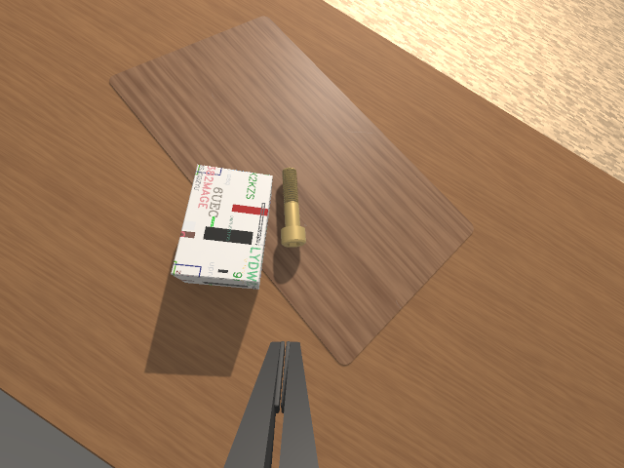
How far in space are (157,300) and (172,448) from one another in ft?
0.385

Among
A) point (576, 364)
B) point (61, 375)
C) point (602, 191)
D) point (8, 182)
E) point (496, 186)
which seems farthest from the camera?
point (602, 191)

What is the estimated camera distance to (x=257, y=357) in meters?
0.247

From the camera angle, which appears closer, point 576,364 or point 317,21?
point 576,364

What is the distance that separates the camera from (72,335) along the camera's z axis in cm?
22.9

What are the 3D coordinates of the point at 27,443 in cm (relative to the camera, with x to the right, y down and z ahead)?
(-53.5, 39.4, 51.8)

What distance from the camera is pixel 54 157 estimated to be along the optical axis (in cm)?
27.4

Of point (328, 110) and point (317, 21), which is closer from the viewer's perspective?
point (328, 110)

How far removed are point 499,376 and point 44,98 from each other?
0.555 metres

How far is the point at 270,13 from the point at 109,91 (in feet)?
0.795

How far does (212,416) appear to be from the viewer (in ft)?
0.746

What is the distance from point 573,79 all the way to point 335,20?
5.952 ft

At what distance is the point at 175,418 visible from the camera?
0.731 ft

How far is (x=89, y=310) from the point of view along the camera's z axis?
23.7cm

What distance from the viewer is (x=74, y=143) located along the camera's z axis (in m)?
0.282

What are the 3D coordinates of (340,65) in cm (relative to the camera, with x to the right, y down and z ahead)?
(4.0, -23.3, 38.1)

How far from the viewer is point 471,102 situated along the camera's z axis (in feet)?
1.319
